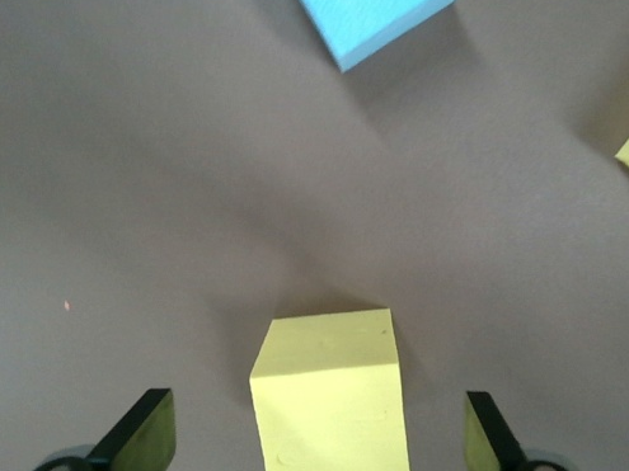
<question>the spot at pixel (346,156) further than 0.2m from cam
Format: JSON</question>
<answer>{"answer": true}</answer>
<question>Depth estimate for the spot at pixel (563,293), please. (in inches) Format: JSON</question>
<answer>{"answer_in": 9.6}</answer>
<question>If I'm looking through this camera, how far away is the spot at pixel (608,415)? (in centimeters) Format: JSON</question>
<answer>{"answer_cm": 25.8}</answer>
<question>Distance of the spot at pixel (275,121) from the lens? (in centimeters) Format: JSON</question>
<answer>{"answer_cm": 23.8}</answer>
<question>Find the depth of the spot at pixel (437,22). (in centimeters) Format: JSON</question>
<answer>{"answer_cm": 22.1}</answer>
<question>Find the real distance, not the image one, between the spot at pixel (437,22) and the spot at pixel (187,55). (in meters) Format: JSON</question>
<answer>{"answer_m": 0.117}</answer>
